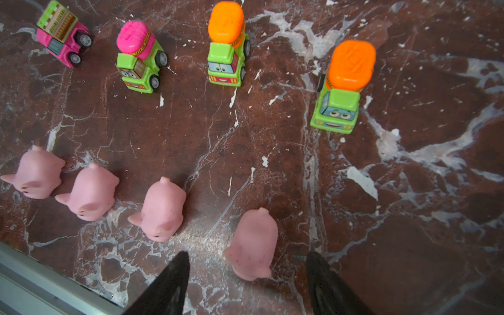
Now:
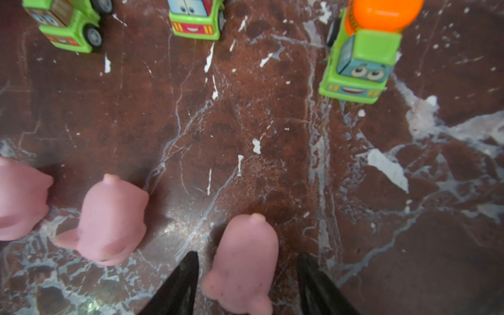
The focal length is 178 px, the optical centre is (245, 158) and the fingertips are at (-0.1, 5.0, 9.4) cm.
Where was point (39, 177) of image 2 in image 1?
[112, 178]
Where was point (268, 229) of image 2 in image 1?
[270, 219]
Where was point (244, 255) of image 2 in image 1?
[253, 235]
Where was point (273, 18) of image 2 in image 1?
[279, 71]
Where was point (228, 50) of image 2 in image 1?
[246, 93]
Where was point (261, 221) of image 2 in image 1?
[265, 213]
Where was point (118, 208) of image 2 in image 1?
[168, 200]
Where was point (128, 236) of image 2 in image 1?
[174, 221]
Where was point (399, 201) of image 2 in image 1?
[370, 206]
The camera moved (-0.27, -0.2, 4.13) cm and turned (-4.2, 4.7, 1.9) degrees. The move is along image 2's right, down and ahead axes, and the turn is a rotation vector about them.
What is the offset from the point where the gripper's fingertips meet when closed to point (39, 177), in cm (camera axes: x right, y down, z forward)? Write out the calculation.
Same point in image 1: (112, 178)
Lens distortion: small
Without the rotation = (112, 178) rotated by (4.2, -4.7, -1.9) degrees = (89, 171)
Shift in x = 89 - 39 = 50 px
Pixels from centre = 89 - 245 = -156 px
Depth = (focal length · move right - pixels from centre · move ahead) / shift = (178 · (-0.27) - (-156) · 4.13) / 50 = (-48.06 - (-644.28)) / 50 = 596.22 / 50 = 11.9 cm
Right of the camera = (x - centre x) · depth / focal length = (39 - 245) · 11.9 / 178 = -13.8 cm
Down from the camera = (y - centre y) · depth / focal length = (177 - 158) · 11.9 / 178 = 1.3 cm
Offset = (right, down, depth) - fingertips = (-13.8, 1.3, 11.9) - (-0.1, 5.0, 9.4) = (-13.7, -3.7, 2.5) cm
Between the fingers? no
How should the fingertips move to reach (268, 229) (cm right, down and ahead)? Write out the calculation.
Same point in image 1: (270, 219)
Lens distortion: small
Without the rotation = (270, 219) rotated by (4.2, -4.7, -1.9) degrees = (257, 204)
Shift in y = 204 - 229 = -25 px
Pixels from centre = 204 - 158 = 46 px
Depth = (focal length · move down - pixels from centre · move ahead) / shift = (178 · (-0.2) - 46 · 4.13) / (-25) = (-35.6 - 189.98) / (-25) = -225.58 / (-25) = 9.0 cm
Right of the camera ≈ 1.2 cm
Down from the camera ≈ 3.4 cm
Offset = (right, down, depth) - fingertips = (1.2, 3.4, 9.0) - (-0.1, 5.0, 9.4) = (1.3, -1.6, -0.4) cm
Between the fingers? maybe
